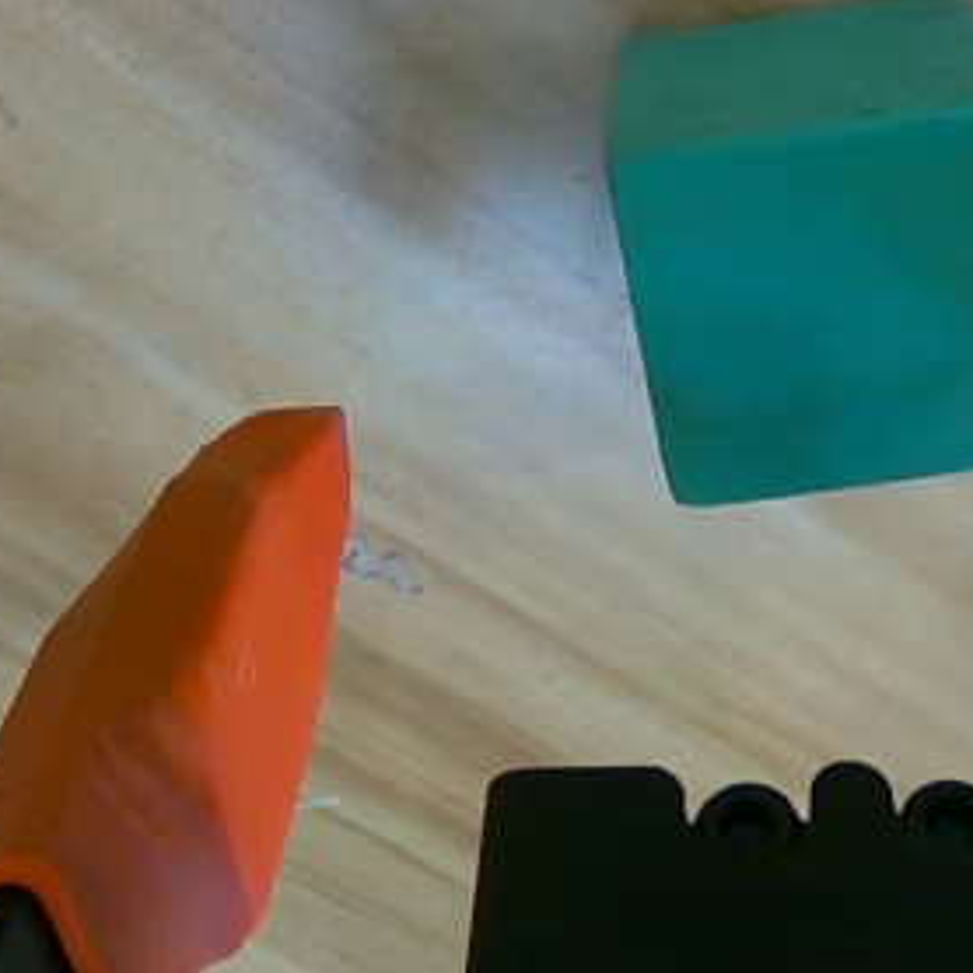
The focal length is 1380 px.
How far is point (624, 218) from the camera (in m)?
0.130
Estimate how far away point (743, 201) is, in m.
0.129
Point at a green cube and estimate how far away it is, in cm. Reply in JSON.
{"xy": [827, 169], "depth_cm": 12.8}
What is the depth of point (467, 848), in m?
0.232
